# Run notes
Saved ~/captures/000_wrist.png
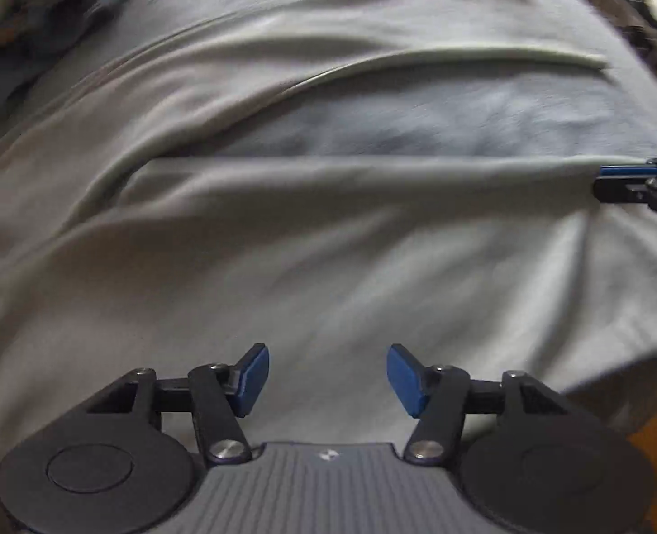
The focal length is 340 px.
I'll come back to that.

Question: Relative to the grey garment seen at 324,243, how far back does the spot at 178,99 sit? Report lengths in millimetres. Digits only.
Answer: 46

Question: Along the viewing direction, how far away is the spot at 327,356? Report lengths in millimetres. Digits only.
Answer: 199

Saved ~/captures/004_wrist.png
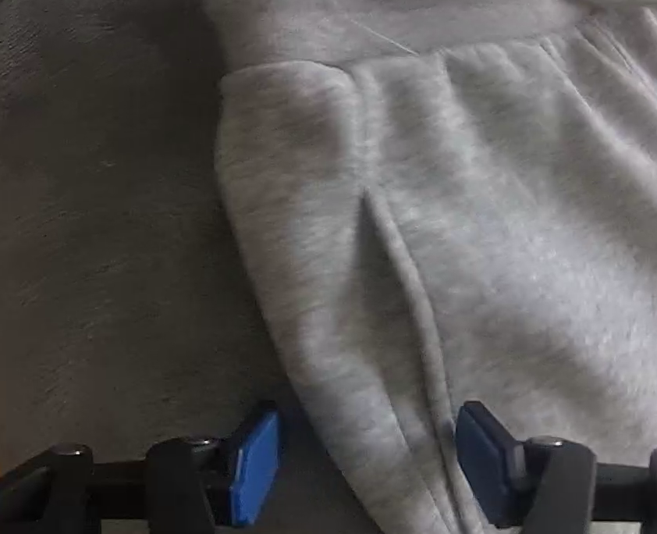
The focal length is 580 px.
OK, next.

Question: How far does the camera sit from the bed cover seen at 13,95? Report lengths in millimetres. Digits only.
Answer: 174

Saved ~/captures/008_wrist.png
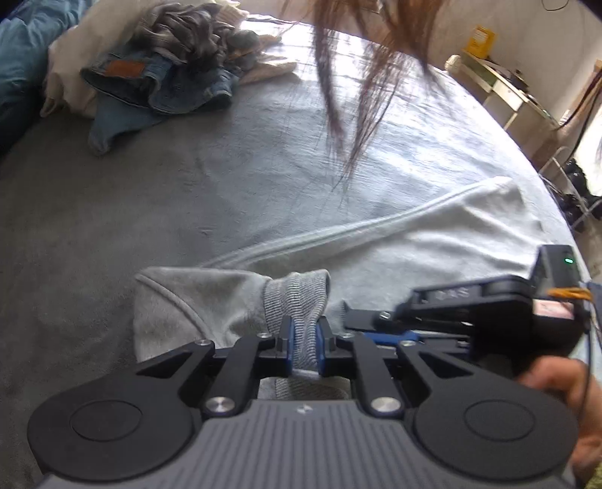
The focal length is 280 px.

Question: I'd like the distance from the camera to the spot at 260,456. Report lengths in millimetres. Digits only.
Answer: 46

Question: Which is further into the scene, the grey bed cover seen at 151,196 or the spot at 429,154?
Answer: spot at 429,154

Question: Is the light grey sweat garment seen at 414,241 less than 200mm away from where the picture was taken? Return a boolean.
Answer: false

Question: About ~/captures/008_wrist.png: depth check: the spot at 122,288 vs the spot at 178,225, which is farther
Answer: spot at 178,225

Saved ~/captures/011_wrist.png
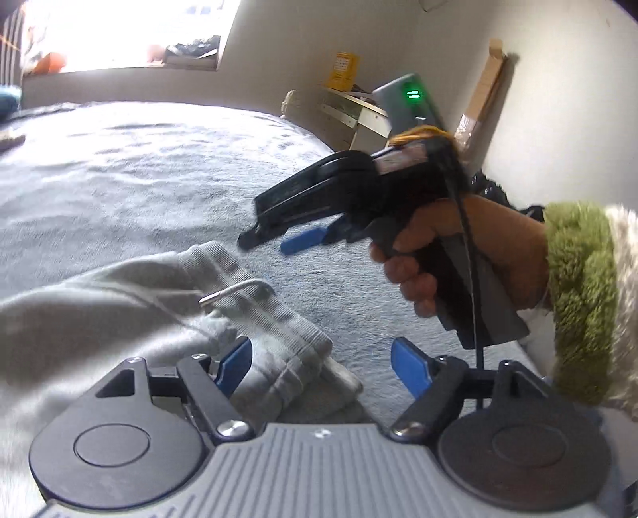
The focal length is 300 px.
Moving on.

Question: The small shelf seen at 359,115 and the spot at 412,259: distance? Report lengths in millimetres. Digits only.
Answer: 1518

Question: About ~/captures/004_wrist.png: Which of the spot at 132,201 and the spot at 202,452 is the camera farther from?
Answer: spot at 132,201

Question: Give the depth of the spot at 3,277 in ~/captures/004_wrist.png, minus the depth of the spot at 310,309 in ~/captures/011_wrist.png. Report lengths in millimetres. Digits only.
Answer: -163

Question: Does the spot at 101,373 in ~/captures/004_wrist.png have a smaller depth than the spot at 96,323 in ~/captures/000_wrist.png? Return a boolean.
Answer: true

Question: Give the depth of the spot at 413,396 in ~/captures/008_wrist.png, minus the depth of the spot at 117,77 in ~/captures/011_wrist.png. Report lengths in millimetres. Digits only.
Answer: -1098

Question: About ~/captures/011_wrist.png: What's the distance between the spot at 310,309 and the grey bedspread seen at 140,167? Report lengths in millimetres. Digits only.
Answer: 418

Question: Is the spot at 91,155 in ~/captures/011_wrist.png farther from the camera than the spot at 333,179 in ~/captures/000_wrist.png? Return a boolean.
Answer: true

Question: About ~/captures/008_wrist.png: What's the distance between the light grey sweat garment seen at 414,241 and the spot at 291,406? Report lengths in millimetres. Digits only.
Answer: 336

